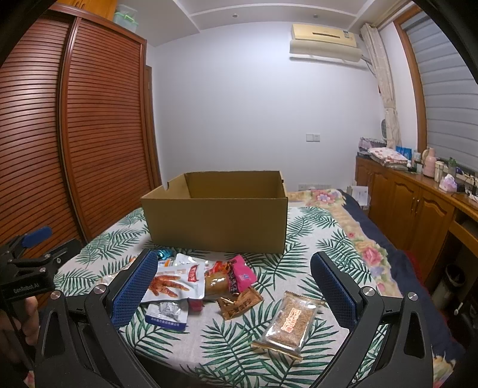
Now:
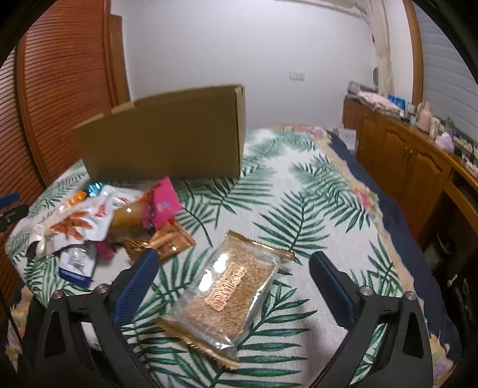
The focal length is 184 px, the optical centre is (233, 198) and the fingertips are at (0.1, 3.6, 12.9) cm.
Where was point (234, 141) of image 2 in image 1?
[283, 230]
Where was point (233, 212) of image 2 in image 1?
[283, 279]
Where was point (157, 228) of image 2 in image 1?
[240, 291]
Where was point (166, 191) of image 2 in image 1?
[242, 266]
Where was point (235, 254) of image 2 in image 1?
[293, 303]
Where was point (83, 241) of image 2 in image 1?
[179, 298]
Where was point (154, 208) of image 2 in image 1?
[235, 277]
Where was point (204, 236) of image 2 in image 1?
[268, 294]
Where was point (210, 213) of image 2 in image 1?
[268, 280]
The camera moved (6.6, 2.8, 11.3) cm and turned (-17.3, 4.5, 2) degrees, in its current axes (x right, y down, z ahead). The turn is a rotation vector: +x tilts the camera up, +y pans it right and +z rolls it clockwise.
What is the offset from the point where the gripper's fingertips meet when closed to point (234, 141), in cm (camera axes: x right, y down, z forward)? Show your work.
Match in image 1: (283, 230)
Lens distortion: small
Without the rotation = (283, 230) rotated by (17.3, -4.5, -2) degrees = (268, 172)
Shift in x = 268 - 234 = 34 px
Pixels from centre = 268 - 233 = 35 px
Depth = (focal length * move right - pixels from centre * move ahead) / shift = (184 * 6.6 - 35 * 11.3) / 34 = (1214.4 - 395.5) / 34 = 818.9 / 34 = 24.1 cm
Right of the camera ~ 0.1 cm
Down from the camera ~ -7.8 cm
Offset = (right, down, depth) - fingertips = (0.1, -7.8, 24.1) - (0.1, 3.6, 12.9) = (0.0, -11.4, 11.2) cm
Would closing now pinch that exact spot? no
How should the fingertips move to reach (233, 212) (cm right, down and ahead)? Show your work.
Match in image 1: (283, 279)
Lens distortion: too large to triangulate
Depth ~ 21.0 cm
Right of the camera = (x - centre x) * depth / focal length = (233 - 233) * 21.0 / 184 = 0.0 cm
Down from the camera = (y - centre y) * depth / focal length = (212 - 198) * 21.0 / 184 = 1.6 cm
Offset = (right, down, depth) - fingertips = (0.0, 1.6, 21.0) - (0.1, 3.6, 12.9) = (-0.1, -2.0, 8.1) cm
Would closing now pinch that exact spot? no
